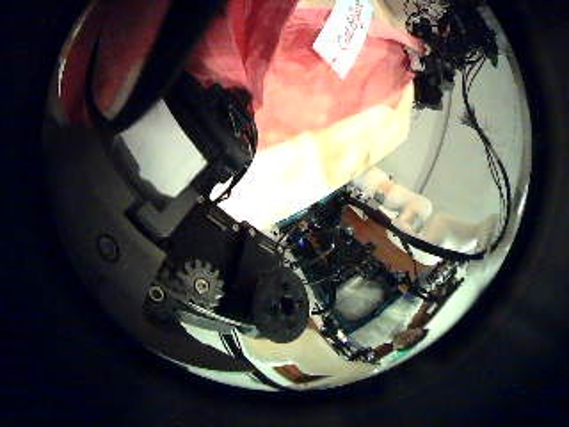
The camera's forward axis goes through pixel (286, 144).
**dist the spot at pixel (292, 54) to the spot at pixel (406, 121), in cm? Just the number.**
60.5

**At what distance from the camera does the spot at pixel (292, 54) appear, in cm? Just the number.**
19.8

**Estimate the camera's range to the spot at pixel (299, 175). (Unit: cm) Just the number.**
32.2

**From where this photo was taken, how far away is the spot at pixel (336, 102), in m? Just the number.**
0.280

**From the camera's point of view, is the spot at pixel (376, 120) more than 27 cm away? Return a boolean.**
true

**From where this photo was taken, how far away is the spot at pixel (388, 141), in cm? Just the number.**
45.4

